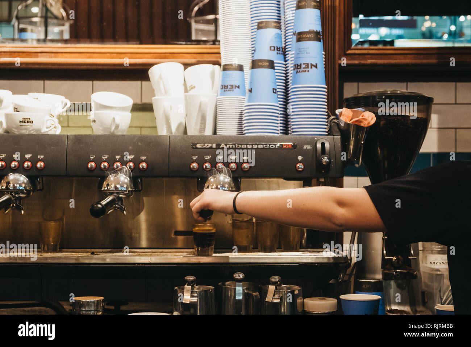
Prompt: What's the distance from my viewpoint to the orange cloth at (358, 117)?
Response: I'd estimate 1641 mm.

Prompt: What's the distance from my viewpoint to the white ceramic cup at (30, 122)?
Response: I'd estimate 1655 mm.

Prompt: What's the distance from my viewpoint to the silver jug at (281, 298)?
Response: I'd estimate 1564 mm.

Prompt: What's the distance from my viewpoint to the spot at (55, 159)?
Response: I'd estimate 1614 mm.

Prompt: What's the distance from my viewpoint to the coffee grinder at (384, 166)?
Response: I'd estimate 1744 mm.

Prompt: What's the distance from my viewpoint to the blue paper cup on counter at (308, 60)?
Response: I'd estimate 1681 mm.

